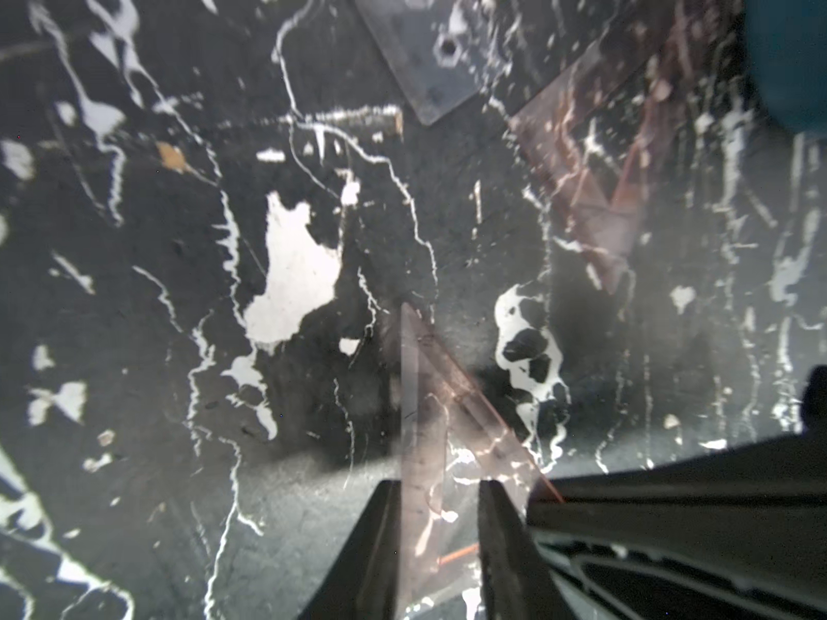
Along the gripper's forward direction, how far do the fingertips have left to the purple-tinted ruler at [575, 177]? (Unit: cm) About 6.2 centimeters along the axis.
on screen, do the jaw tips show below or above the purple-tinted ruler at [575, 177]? The jaw tips appear below the purple-tinted ruler at [575, 177] in the shot.
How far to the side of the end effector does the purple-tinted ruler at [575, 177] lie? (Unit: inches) Roughly 1.8 inches to the right for the purple-tinted ruler at [575, 177].
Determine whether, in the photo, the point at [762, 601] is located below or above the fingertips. In the photo, the point at [762, 601] is below the fingertips.
